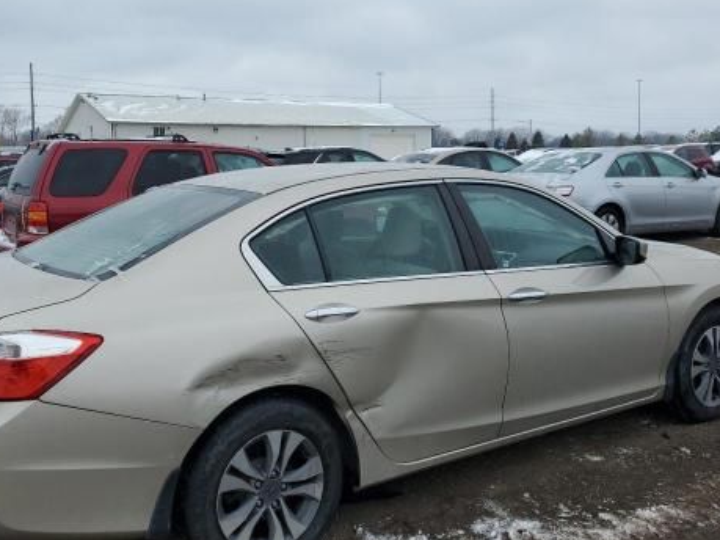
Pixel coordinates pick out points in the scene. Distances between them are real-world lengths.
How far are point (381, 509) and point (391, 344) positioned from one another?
884mm

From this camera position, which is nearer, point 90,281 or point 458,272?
point 90,281

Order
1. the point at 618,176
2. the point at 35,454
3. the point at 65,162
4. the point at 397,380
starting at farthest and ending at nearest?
the point at 618,176
the point at 65,162
the point at 397,380
the point at 35,454

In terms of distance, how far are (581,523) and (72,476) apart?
2.18 metres

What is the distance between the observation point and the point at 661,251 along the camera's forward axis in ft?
15.2

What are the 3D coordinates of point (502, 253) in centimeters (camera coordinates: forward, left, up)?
(384, -68, 8)

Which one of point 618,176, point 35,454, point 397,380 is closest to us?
point 35,454

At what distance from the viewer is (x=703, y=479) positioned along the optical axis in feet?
13.2

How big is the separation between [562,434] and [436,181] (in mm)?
1736

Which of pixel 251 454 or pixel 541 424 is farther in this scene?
pixel 541 424

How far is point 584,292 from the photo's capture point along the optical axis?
4.00 m

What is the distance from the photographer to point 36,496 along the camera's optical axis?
2573mm

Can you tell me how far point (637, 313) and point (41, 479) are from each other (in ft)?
9.92

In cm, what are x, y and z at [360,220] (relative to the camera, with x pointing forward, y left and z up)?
(350, 0, 22)

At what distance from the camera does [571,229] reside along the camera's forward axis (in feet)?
13.8

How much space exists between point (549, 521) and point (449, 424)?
0.62 metres

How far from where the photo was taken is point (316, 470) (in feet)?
10.2

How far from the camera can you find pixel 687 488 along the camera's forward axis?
392 cm

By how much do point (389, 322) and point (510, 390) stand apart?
0.78 m

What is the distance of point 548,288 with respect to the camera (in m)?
3.85

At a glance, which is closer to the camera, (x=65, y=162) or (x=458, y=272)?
(x=458, y=272)

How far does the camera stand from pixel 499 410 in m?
3.68

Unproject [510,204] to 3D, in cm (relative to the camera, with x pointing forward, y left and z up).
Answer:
(405, -76, 33)
